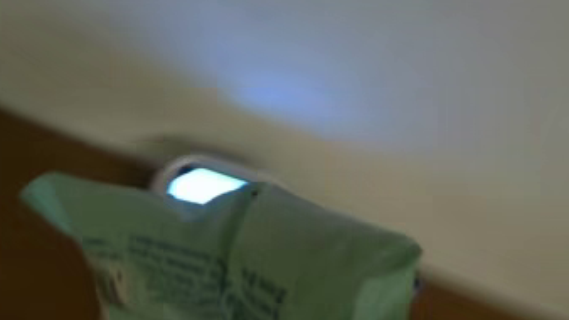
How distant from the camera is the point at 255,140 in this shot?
16.37 inches

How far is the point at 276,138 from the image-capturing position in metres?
0.405

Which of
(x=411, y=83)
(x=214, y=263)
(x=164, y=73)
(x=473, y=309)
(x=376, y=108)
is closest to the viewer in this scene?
(x=214, y=263)

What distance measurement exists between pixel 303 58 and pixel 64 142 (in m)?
0.245

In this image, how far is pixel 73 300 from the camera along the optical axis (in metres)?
0.405

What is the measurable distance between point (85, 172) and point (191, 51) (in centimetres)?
16.6

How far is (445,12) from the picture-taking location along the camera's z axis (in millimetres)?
283

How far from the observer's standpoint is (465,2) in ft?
0.902

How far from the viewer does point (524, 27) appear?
0.274 m

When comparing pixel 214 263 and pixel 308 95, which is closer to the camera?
pixel 214 263

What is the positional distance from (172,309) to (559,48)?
25.2 centimetres

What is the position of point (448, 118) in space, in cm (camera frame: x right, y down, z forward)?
(10.4, -2.6, 33.8)

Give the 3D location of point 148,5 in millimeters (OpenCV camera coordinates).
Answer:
(-83, -95, 346)

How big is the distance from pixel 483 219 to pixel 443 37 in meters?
0.167

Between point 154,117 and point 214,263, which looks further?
point 154,117

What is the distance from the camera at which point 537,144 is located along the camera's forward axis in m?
0.329

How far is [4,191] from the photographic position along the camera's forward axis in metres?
0.441

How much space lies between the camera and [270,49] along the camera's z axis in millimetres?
341

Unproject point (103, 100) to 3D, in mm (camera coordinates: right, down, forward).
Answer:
(-140, -46, 436)

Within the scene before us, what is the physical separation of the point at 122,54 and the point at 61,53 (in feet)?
0.172

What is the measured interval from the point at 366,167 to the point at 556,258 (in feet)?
0.549

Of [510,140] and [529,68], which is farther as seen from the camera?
[510,140]

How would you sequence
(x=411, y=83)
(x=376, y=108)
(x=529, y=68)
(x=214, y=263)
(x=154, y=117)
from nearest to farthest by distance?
(x=214, y=263) < (x=529, y=68) < (x=411, y=83) < (x=376, y=108) < (x=154, y=117)
